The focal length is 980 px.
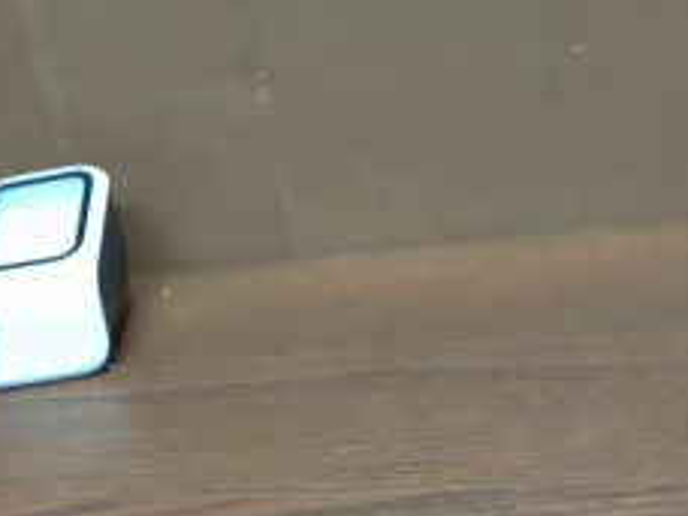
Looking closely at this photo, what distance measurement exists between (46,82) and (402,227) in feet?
0.834

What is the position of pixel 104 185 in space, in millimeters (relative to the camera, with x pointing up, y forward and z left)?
(44, 598, 147)

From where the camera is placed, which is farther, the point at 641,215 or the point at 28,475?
the point at 641,215

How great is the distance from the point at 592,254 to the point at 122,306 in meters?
0.289

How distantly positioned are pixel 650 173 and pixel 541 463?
0.259 m

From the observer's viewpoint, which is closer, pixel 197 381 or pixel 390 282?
pixel 197 381

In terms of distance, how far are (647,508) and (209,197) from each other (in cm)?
37.8

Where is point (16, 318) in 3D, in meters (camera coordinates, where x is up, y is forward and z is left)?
(-0.034, 0.539, 0.182)

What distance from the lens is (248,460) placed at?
1.485 feet

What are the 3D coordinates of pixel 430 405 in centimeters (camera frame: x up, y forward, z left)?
(-7.1, 47.2, -4.1)

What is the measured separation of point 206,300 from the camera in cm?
62.6

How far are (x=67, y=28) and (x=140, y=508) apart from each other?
1.098 feet

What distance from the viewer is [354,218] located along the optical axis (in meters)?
0.653

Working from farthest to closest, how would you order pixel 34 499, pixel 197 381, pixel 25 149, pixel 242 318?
1. pixel 25 149
2. pixel 242 318
3. pixel 197 381
4. pixel 34 499

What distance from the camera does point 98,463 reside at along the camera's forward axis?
473 mm

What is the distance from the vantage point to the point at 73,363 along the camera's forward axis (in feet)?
1.807

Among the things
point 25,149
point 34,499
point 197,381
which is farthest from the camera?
point 25,149

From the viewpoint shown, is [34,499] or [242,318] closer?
[34,499]

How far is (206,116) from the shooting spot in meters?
0.637

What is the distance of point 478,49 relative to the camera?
594 millimetres

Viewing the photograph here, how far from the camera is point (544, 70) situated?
59.3 centimetres

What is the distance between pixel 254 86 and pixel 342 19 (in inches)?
2.78

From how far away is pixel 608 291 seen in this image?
0.550 metres
